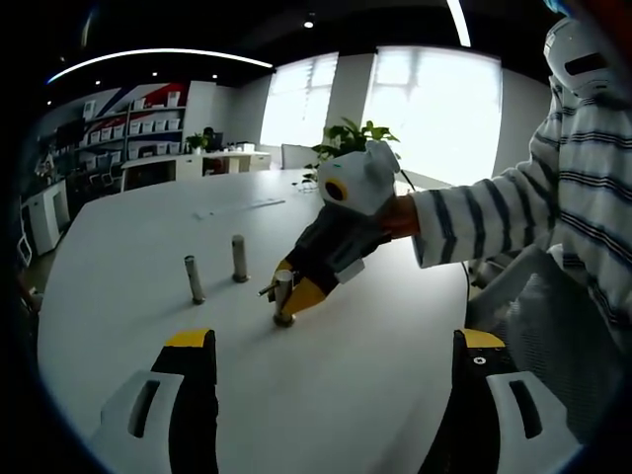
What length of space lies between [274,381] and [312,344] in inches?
2.46

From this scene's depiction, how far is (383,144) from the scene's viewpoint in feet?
0.59

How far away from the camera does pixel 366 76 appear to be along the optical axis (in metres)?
2.22

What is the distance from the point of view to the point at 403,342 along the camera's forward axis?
222 mm

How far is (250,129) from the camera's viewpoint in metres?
4.05

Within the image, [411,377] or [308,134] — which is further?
[308,134]

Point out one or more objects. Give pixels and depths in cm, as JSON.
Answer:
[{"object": "leafy plant", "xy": [346, 138], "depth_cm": 89.7}]

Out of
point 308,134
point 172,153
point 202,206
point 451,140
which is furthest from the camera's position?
point 172,153

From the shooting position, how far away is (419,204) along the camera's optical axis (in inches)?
9.27

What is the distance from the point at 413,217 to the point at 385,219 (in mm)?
42

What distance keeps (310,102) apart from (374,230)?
12.117ft

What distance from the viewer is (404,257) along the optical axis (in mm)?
434

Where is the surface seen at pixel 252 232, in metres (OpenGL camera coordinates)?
(-0.165, 0.019, -0.422)

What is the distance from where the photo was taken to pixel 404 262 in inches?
16.23

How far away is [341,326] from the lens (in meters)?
0.24

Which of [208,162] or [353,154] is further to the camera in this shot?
[208,162]

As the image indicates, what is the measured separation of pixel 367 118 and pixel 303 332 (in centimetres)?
293.0

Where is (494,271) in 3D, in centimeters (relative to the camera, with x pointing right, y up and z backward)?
(116.3, -20.9, -114.3)
